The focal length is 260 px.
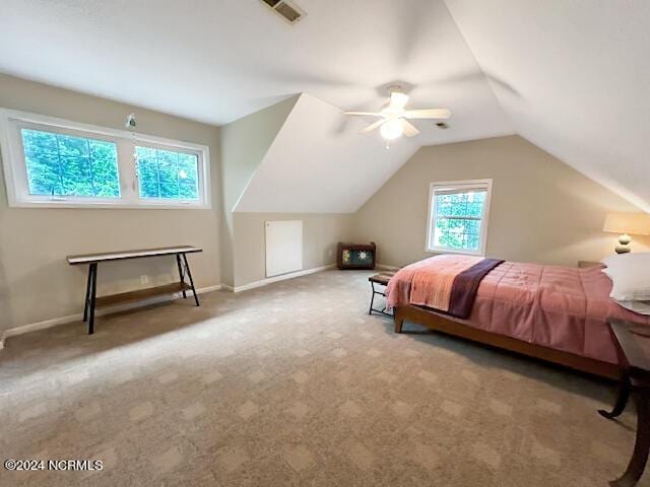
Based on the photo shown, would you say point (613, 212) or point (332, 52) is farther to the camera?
point (613, 212)

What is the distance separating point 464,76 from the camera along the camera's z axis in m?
2.32

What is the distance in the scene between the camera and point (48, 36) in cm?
179

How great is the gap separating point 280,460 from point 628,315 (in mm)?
2414

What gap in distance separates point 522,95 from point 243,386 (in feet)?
10.9

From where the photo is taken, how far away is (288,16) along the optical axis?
1608mm

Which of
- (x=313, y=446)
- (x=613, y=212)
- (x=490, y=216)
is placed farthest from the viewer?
(x=490, y=216)

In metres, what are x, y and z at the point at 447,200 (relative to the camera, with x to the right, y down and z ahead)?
(2.28, -0.80, 4.77)

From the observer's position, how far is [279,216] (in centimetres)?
446

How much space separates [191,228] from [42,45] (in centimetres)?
219

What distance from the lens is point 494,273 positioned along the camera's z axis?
2.62 metres

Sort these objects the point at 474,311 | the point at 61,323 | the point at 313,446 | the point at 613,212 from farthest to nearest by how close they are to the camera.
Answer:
1. the point at 613,212
2. the point at 61,323
3. the point at 474,311
4. the point at 313,446

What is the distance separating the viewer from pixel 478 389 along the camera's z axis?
1854 mm

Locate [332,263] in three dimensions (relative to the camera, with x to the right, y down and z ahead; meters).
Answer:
(0.17, 0.44, 5.70)

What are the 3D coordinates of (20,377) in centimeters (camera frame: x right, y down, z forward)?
(-225, 100, 189)

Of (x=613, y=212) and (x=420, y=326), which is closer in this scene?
(x=420, y=326)

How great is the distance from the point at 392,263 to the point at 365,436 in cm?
432

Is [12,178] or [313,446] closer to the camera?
[313,446]

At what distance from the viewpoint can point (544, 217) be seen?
12.6 ft

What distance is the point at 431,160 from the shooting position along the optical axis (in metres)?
4.79

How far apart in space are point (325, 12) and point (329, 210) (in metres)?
3.86

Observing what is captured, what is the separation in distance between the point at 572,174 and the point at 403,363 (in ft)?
12.4

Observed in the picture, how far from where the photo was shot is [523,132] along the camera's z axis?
11.6 feet
